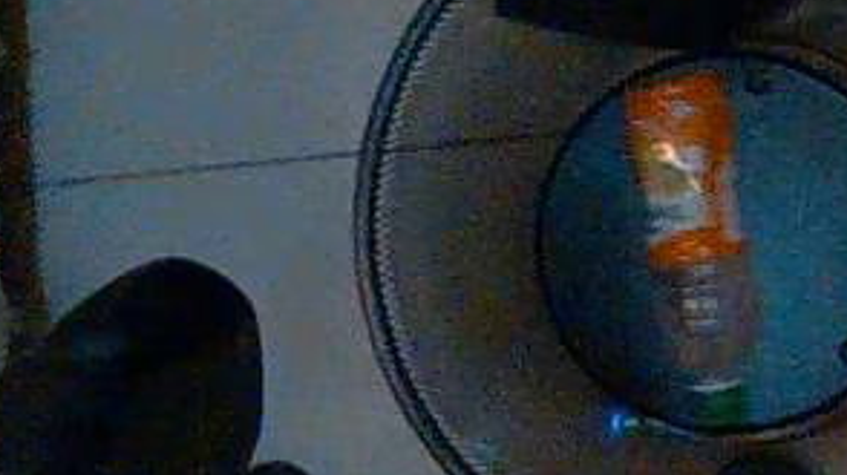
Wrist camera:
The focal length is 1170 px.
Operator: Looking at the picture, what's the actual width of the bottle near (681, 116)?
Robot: about 2.0 in
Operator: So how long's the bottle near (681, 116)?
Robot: about 7.0 in
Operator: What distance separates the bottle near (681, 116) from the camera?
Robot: about 23.3 in
